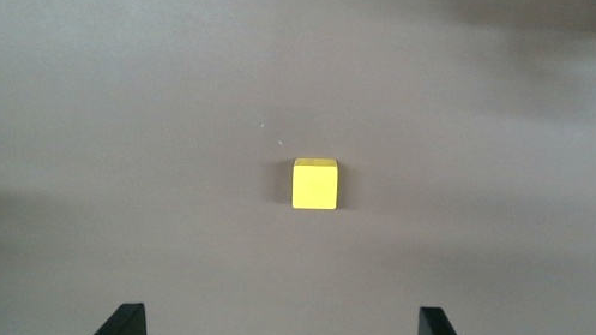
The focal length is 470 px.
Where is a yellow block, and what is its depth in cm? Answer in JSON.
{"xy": [315, 174], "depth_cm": 52.1}
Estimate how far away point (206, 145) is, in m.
0.569
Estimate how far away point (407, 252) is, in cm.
58.8
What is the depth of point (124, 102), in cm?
56.2
